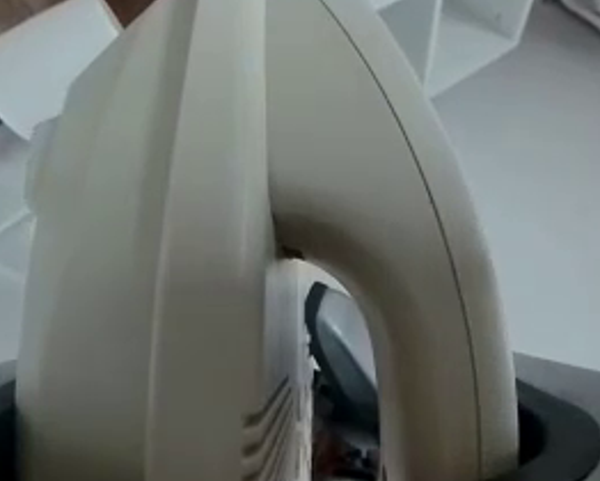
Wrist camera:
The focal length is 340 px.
Input: Estimate how far pixel (401, 30) lies from pixel (8, 216) in the physical scene.
1. 734 mm 2. 3572 mm 3. 2107 mm 4. 1243 mm
Output: 1
Input: what depth is pixel (401, 30) at
1. 6045 mm 2. 1272 mm 3. 584 mm 4. 2773 mm
Output: 3
Input: how far away is pixel (8, 216) from the camera in this shot
1. 173 mm 2. 36 mm 3. 79 mm 4. 377 mm
Output: 4
Input: what depth is pixel (507, 56) at
1. 1119 mm 2. 2035 mm
Output: 1
Input: Which one is farther, camera-wise: pixel (454, 8) or pixel (450, 108)?
1. pixel (450, 108) 2. pixel (454, 8)
Output: 1
